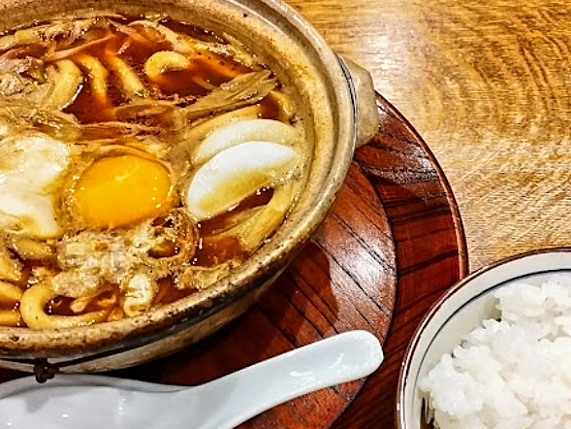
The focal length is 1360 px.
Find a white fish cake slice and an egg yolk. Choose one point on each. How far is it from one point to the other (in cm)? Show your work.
White fish cake slice: pixel (237, 176), depth ≈ 51.3 cm
Egg yolk: pixel (122, 190), depth ≈ 51.4 cm
Offset across the image ≈ 4.4 cm
Depth offset = 51.4 − 51.3 = 0.1 cm
Distance = √(offset across the image² + depth offset²) = √(4.4² + 0.1²) = 4.4 cm
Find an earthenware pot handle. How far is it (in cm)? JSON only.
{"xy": [363, 101], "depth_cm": 51.6}
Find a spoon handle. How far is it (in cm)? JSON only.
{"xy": [280, 381], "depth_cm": 48.3}
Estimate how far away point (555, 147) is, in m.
0.605
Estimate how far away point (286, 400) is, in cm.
48.2
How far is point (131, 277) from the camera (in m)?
0.493
